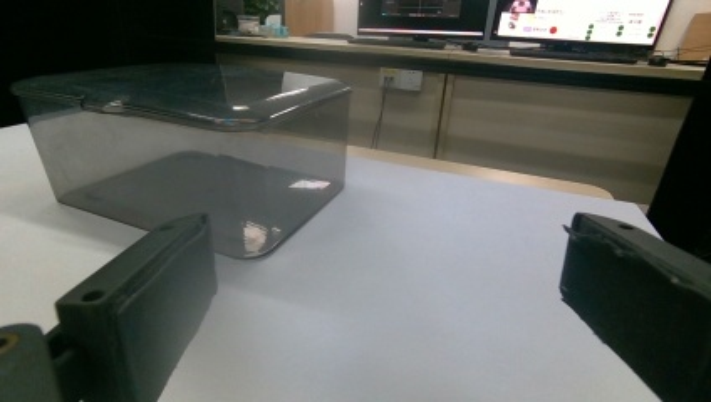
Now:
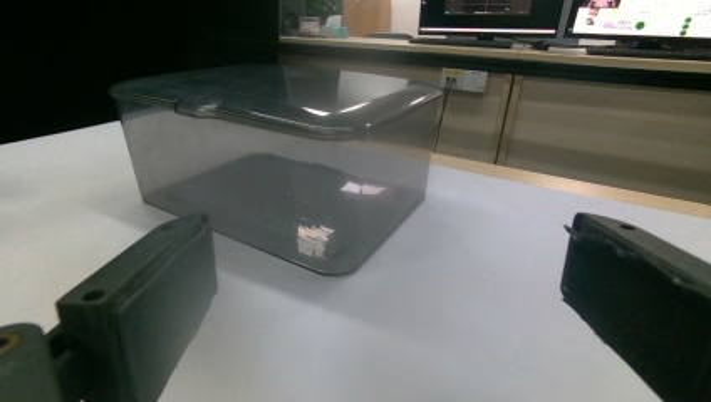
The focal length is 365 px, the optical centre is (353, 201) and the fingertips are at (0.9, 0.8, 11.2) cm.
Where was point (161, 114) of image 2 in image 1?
[70, 112]
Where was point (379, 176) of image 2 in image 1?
[289, 166]
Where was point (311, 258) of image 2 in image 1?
[225, 244]
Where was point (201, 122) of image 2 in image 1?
[112, 119]
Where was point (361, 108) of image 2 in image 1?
[267, 101]
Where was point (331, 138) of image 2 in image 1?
[233, 129]
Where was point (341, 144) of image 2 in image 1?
[244, 136]
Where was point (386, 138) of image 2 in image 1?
[291, 129]
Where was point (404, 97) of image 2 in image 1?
[314, 92]
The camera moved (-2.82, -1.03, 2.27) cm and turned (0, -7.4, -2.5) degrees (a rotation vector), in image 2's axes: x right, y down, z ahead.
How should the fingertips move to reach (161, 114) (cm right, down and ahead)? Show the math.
Same point in image 1: (70, 112)
Lens distortion: small, but the point shifts too little to triangulate reliably
Depth by eye ≈ 26.7 cm
Right of the camera ≈ -14.2 cm
Down from the camera ≈ -6.4 cm
Offset = (right, down, depth) − fingertips = (-14.2, -6.4, 26.7) − (0.9, 0.8, 11.2) = (-15.1, -7.2, 15.5) cm
Would closing now pinch that exact spot? no
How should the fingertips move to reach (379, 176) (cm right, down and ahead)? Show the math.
Same point in image 1: (289, 166)
Lens distortion: small
Without the rotation = (289, 166) rotated by (0, 7.4, 2.5) degrees = (338, 165)
Disparity in x = 338 − 379 = -41 px
Pixels from centre = 338 − 353 = -15 px
Depth = (focal length × move right − pixels from centre × move ahead) ÷ disparity = (365 × (-2.82) − (-15) × 2.27) ÷ (-41) = (-1029.3 − (-34.05)) ÷ (-41) = -995.25 ÷ (-41) = 24.3 cm
Right of the camera = (x − centre x) × depth ÷ focal length = (379 − 353) × 24.3 ÷ 365 = 1.7 cm
Down from the camera = (y − centre y) × depth ÷ focal length = (176 − 201) × 24.3 ÷ 365 = -1.7 cm
Offset = (right, down, depth) − fingertips = (1.7, -1.7, 24.3) − (0.9, 0.8, 11.2) = (0.8, -2.5, 13.1) cm
Would closing now pinch that exact spot? no
